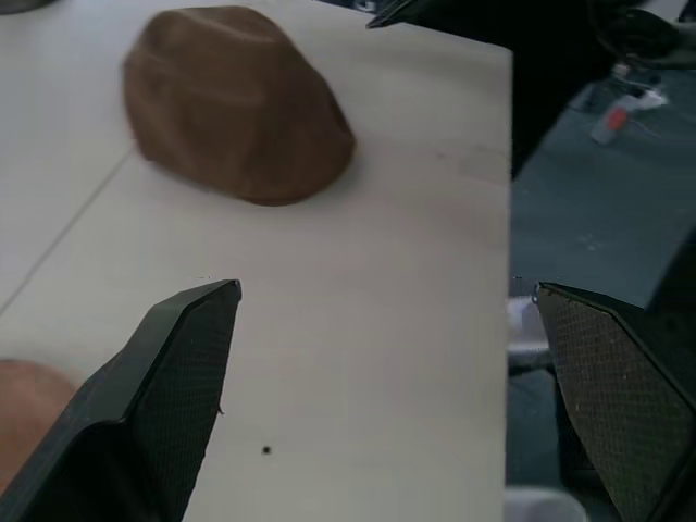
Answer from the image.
[INFO] line length the spot at column 186, row 407 to the spot at column 216, row 175 (centimetres): 34.1
[INFO] true distance the spot at column 184, row 173 to the spot at column 5, row 308 (centimetres): 17.5
[INFO] straight-line distance the spot at column 270, row 210 to the spot at column 485, row 303 (centimetres): 21.1
[INFO] camera-to-spot at column 184, row 173 distance (centimetres): 39.5
[INFO] the spot at column 348, row 134 depth value (centimetres): 42.9
